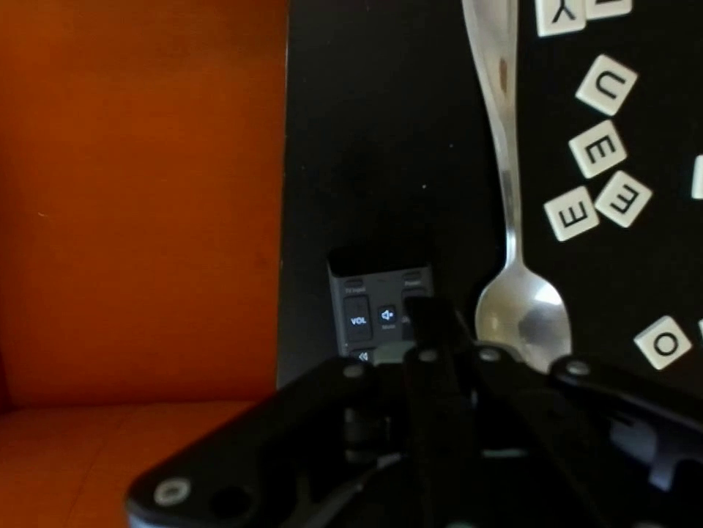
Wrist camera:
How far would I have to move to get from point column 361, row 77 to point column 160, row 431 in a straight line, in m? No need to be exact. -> It comes to 0.58 metres.
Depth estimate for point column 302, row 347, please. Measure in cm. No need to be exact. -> Looks like 25 centimetres.
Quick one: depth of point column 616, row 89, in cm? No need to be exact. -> Point column 616, row 89 sits about 23 centimetres away.
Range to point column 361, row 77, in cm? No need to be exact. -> It's roughly 23 centimetres from the lens.
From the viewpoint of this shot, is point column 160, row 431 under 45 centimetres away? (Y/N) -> N
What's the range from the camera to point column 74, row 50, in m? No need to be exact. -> Estimated at 0.62 metres.
